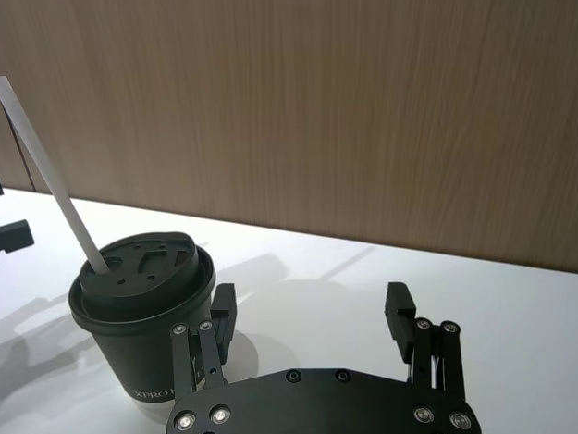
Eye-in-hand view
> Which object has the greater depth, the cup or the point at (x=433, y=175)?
point at (x=433, y=175)
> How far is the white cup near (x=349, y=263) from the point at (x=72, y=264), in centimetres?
White cup not visible.
